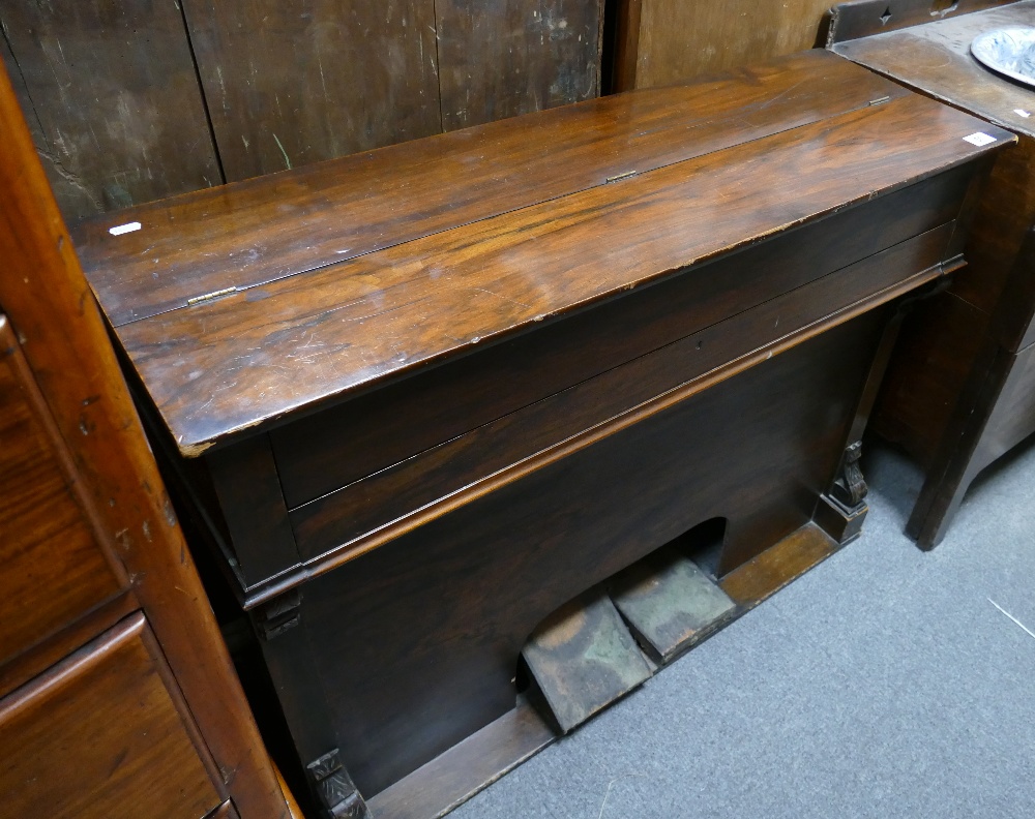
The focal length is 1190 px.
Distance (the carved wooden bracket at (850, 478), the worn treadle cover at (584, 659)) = 58cm
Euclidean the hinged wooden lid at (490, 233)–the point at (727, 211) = 28cm
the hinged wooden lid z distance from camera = 132cm
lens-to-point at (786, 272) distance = 146cm
